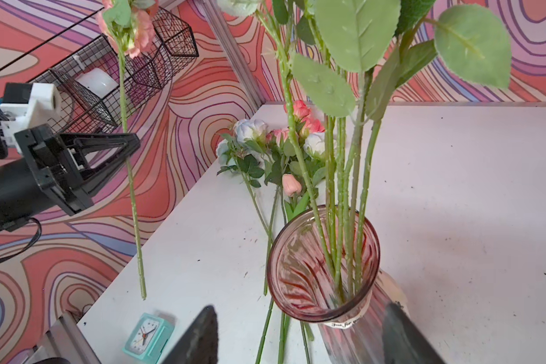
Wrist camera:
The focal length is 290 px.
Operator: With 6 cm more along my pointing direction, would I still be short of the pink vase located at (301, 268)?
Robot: Yes.
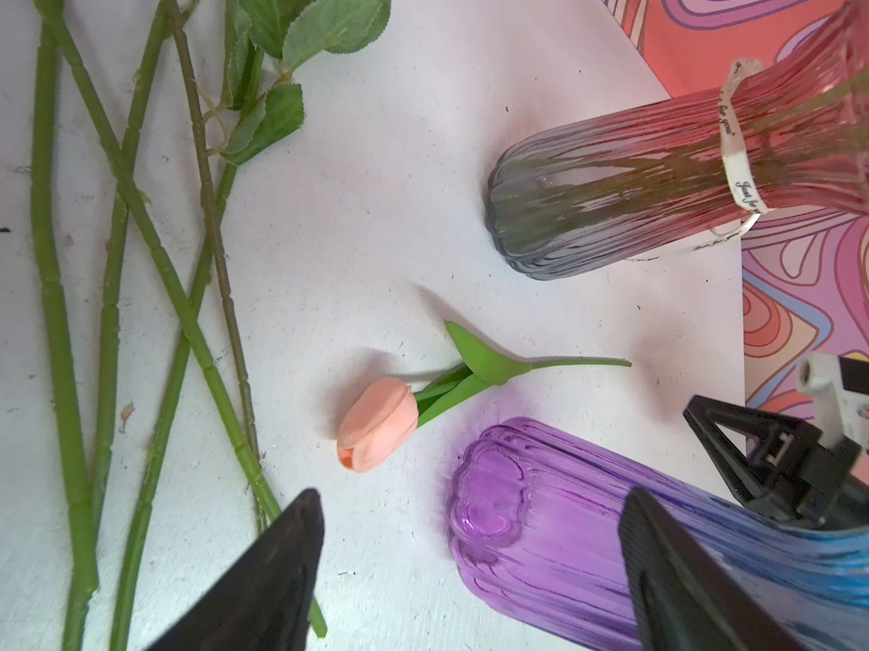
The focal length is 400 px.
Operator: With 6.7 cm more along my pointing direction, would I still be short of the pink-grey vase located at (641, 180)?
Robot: Yes.
